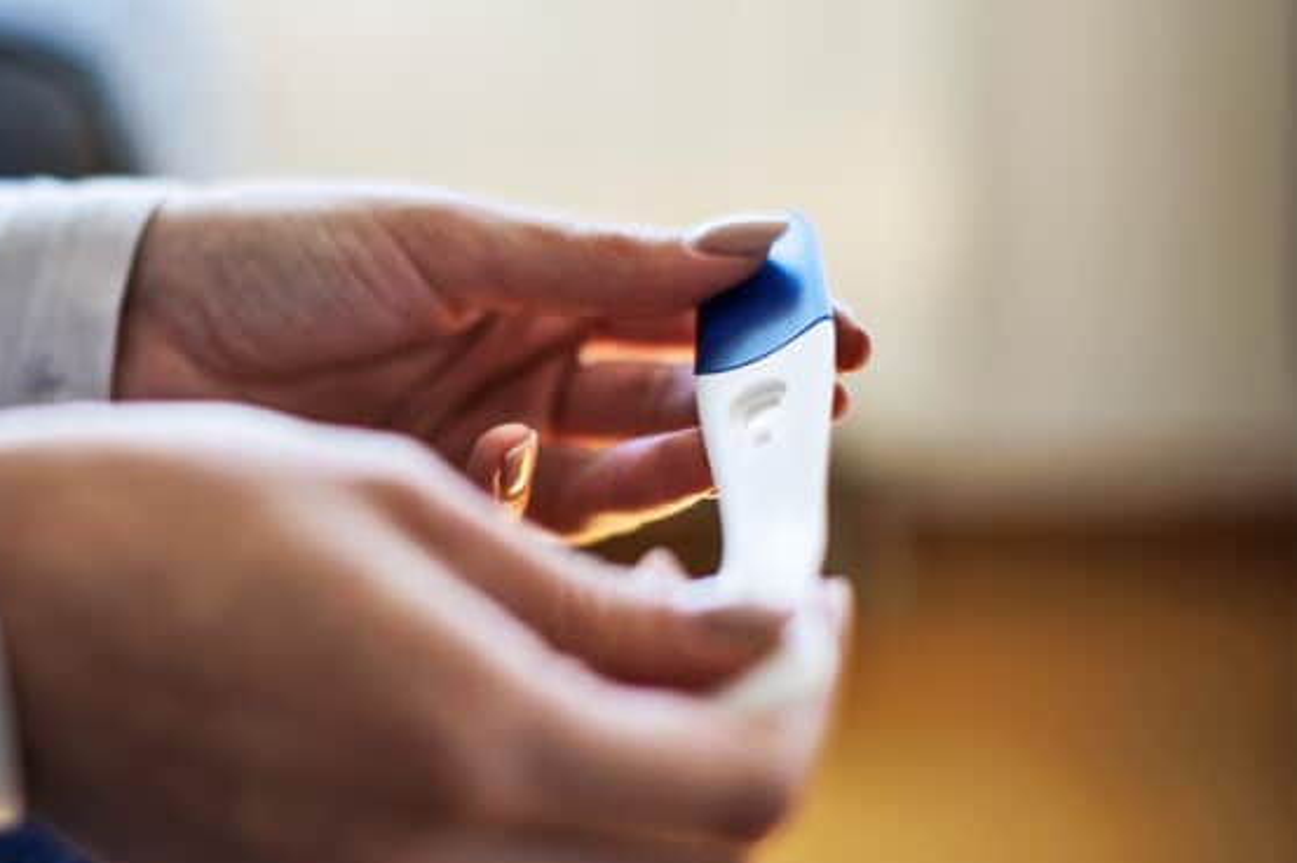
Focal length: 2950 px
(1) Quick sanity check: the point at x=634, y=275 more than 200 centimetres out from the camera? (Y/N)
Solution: N
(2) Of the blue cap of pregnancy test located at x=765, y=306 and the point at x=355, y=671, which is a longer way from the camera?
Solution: the blue cap of pregnancy test located at x=765, y=306
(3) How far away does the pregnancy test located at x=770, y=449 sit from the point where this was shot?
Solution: 59.5 centimetres
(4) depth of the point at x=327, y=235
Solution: 68.4 centimetres
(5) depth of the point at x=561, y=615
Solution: 48.5 centimetres
